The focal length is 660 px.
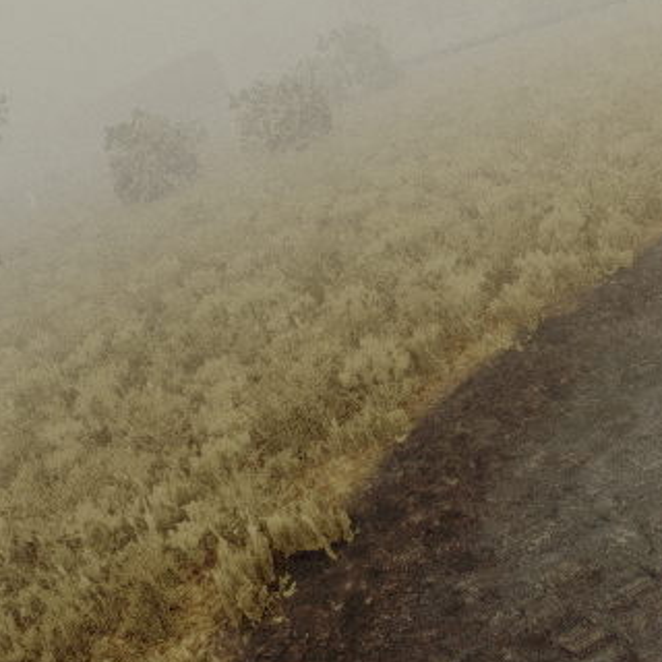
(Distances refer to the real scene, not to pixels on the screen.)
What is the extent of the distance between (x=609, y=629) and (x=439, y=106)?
54.2 ft

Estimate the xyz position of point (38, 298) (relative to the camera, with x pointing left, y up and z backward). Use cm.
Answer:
(647, 80, -1463)

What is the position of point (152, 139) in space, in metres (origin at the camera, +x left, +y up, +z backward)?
(5.99, 6.50, -21.51)

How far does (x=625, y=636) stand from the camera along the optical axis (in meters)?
3.66

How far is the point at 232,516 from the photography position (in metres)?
5.13

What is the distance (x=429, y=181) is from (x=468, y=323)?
236 inches

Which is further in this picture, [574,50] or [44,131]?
[44,131]

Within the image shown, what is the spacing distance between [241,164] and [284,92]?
280 centimetres

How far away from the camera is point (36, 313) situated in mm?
12474

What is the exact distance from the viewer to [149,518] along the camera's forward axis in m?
5.41

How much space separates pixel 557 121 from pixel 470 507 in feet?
30.4

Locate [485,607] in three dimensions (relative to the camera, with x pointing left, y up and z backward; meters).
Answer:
(-0.90, -1.58, -4.10)

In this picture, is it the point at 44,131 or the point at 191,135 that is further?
the point at 44,131

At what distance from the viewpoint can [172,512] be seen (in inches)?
225

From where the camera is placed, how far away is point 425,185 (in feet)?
39.2

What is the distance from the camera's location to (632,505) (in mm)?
4361

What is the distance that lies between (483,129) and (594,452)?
9.83 m

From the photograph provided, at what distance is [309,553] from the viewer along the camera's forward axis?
4981 millimetres

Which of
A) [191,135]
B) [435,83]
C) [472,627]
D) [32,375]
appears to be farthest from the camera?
[191,135]

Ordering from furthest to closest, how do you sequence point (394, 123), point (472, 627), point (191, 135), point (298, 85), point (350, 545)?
point (191, 135) > point (298, 85) > point (394, 123) > point (350, 545) > point (472, 627)

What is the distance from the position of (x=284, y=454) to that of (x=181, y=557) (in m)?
1.12

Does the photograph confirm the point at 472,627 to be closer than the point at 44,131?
Yes

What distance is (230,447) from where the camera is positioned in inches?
220
